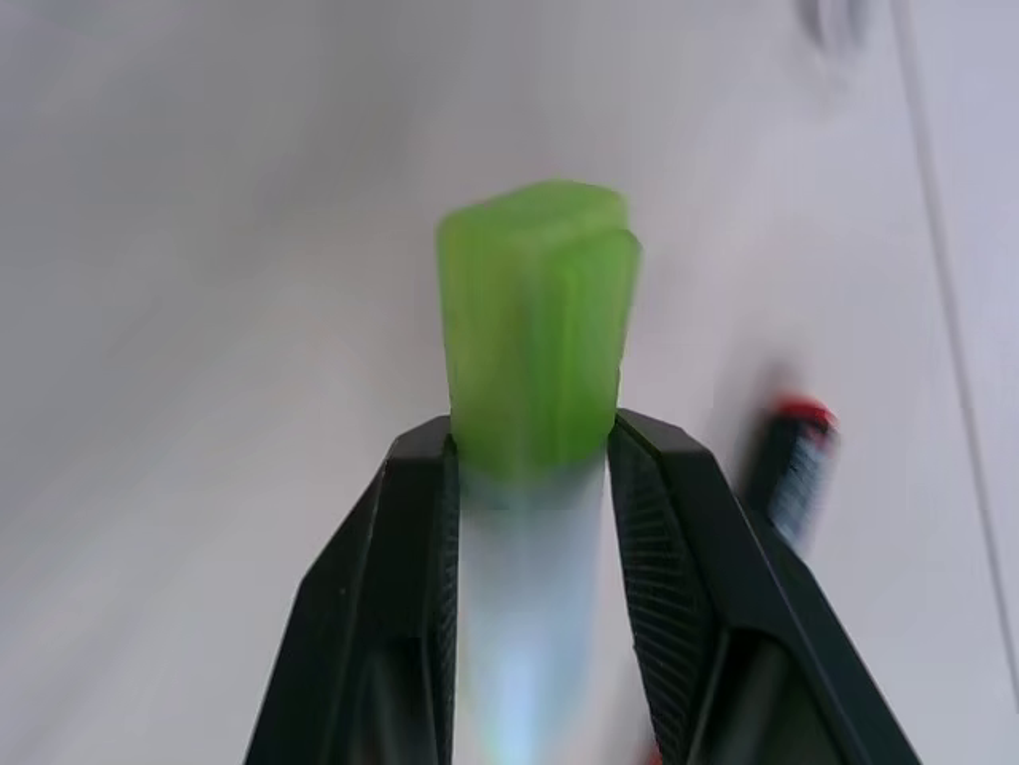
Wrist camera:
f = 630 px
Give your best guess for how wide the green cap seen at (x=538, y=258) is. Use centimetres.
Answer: Roughly 2.4 centimetres
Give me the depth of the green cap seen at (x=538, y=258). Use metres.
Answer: Roughly 0.070 metres
